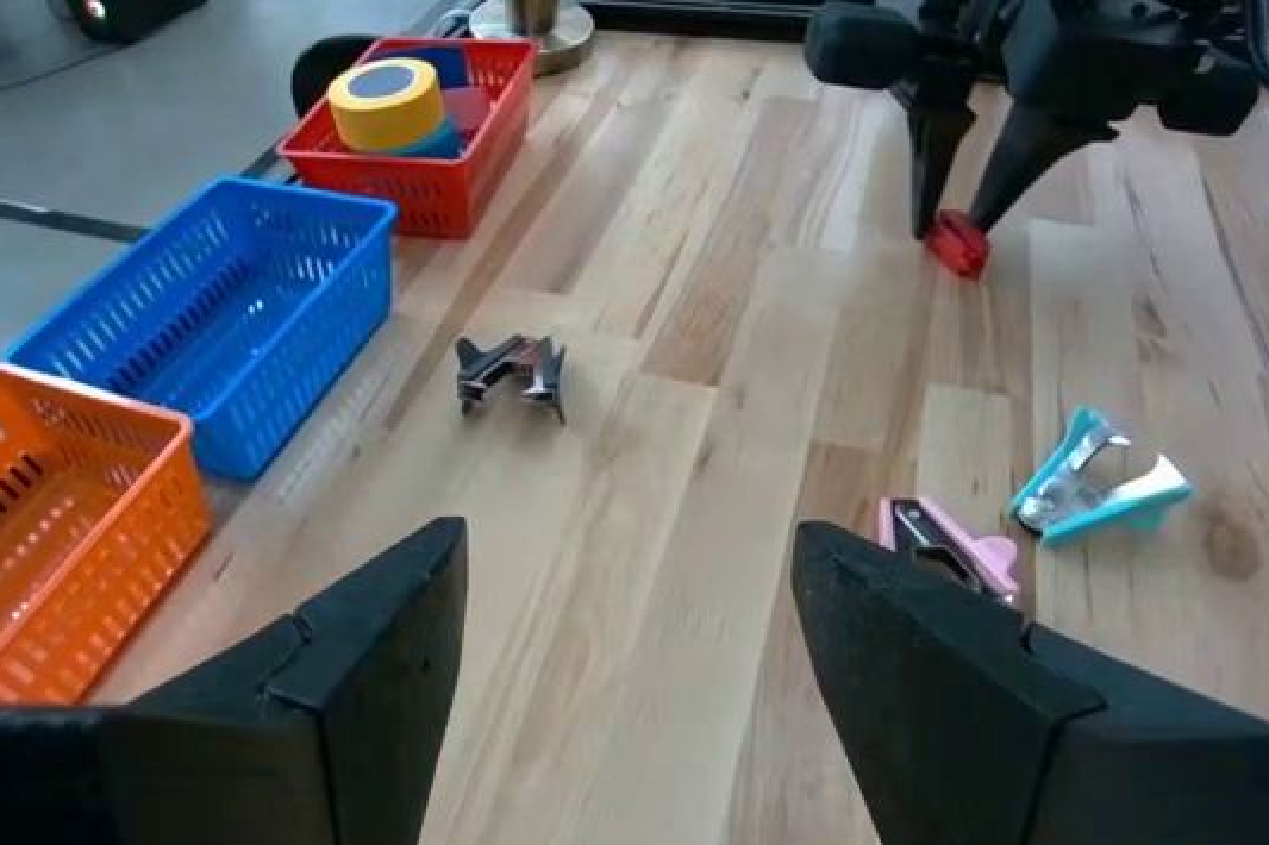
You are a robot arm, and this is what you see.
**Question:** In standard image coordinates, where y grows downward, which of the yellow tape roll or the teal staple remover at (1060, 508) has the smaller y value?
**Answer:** the yellow tape roll

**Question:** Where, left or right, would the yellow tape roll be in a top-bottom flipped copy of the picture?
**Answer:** left

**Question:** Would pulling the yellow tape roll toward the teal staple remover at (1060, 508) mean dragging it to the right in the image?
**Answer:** yes

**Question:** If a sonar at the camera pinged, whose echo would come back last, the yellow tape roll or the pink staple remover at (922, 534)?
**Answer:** the yellow tape roll

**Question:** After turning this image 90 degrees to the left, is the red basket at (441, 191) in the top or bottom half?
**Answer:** bottom

